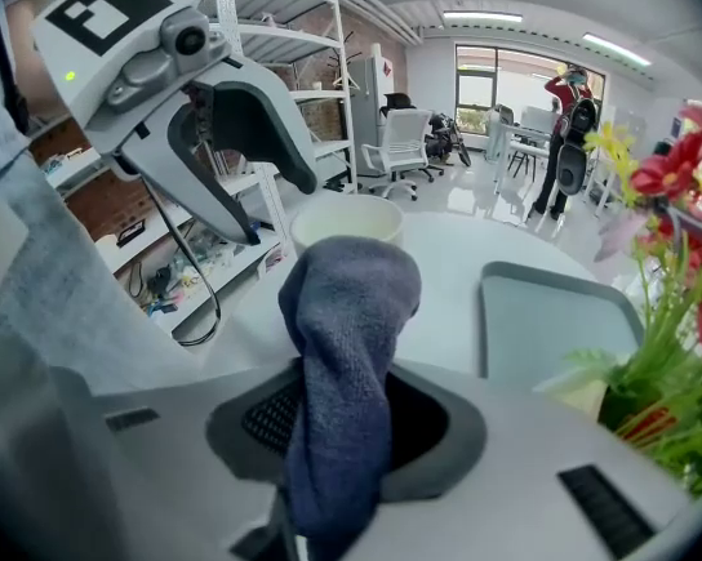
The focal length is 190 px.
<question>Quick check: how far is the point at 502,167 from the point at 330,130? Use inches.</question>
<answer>86 in or so.</answer>
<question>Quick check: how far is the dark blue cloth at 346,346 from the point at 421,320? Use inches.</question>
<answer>4 in or so.</answer>
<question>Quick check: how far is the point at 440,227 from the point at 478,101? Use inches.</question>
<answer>193 in or so.</answer>
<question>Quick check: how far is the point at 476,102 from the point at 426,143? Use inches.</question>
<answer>107 in or so.</answer>
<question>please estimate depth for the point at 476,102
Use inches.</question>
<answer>The depth is 104 in.</answer>
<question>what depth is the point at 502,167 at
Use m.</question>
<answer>Roughly 1.82 m.</answer>
